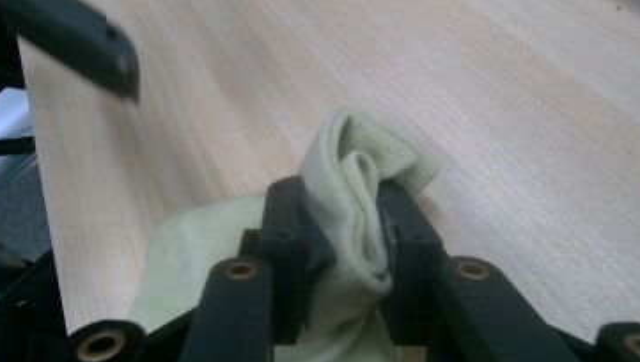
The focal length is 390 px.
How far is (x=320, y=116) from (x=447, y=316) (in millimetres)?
95

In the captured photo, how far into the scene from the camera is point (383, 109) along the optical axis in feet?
0.44

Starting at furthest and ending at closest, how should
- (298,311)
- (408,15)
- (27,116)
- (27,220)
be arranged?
(27,116) → (27,220) → (408,15) → (298,311)

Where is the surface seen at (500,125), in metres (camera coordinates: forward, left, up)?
(0.121, -0.055, 0.017)

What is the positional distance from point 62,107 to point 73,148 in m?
0.03

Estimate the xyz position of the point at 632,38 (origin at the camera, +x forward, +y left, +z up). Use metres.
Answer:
(0.119, -0.092, 0.042)

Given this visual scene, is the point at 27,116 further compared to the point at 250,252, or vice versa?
the point at 27,116

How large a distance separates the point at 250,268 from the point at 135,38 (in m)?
0.18

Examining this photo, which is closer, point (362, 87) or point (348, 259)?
point (348, 259)

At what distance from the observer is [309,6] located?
0.548 ft

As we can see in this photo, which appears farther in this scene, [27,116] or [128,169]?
[27,116]

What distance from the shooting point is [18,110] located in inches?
51.63

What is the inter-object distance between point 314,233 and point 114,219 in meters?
0.11

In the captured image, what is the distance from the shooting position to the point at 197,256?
10.1 centimetres

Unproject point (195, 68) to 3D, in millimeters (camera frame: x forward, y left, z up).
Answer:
(175, 57, 52)

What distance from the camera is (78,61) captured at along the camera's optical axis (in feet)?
0.33

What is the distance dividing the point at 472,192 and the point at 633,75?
5.5 centimetres

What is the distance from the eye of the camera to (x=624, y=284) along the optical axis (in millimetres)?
96

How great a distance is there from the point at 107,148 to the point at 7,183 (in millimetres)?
1384

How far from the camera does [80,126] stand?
0.608 ft

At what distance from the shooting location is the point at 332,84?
14.7 cm

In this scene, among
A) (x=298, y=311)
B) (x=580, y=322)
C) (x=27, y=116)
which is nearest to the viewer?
(x=298, y=311)

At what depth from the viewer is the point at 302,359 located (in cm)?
8.8
